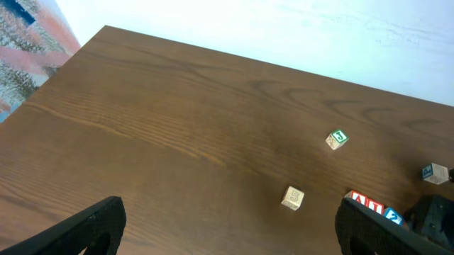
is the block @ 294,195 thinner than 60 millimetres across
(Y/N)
Y

